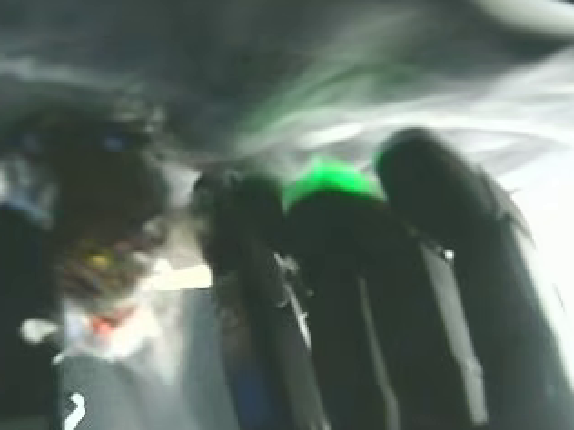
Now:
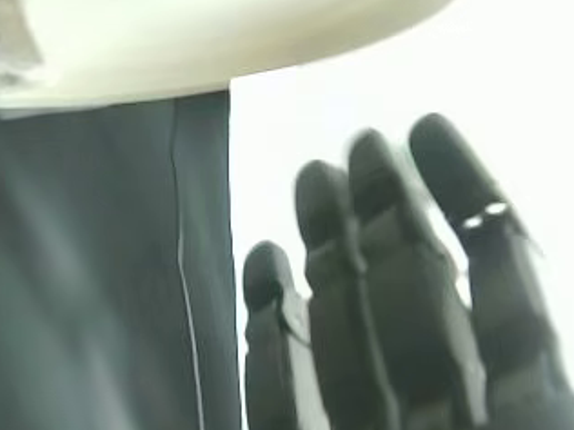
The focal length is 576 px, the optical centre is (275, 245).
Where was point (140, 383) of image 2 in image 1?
out of view
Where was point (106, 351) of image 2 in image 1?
out of view
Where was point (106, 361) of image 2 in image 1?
out of view
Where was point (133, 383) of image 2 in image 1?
out of view
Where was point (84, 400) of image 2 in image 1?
out of view
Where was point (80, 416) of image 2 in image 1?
out of view
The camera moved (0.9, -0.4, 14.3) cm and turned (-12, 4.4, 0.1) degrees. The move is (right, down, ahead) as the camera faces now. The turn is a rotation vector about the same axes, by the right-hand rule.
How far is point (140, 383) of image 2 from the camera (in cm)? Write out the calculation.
Same point in image 1: out of view, so can't triangulate
Depth ≈ 66.1 cm
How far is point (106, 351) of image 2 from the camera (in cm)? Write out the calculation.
Same point in image 1: out of view, so can't triangulate
Depth ≈ 64.9 cm
